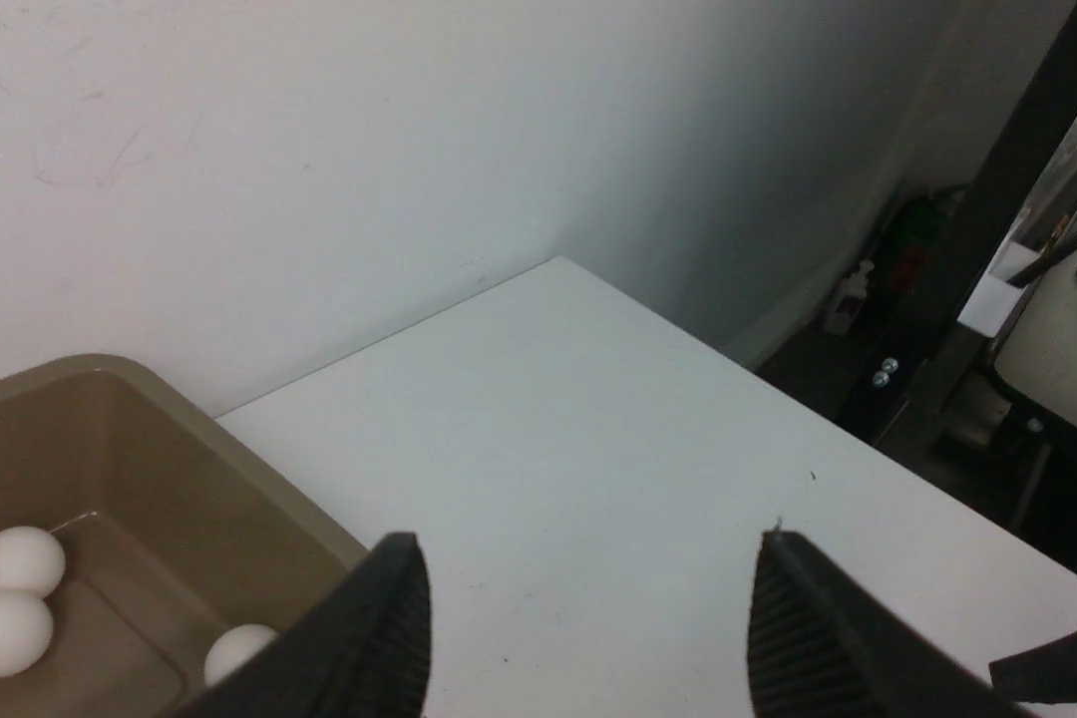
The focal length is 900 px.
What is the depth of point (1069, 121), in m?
0.854
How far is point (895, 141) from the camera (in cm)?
204.6
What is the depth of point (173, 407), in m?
0.489
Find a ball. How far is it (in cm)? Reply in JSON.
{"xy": [19, 559], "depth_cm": 45.0}
